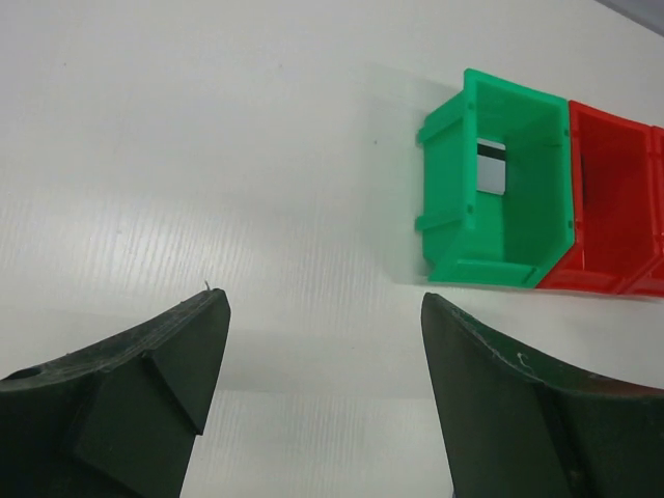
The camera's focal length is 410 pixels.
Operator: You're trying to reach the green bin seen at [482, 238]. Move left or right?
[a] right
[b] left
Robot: [a] right
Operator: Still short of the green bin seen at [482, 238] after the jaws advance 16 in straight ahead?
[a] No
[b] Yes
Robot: [a] No
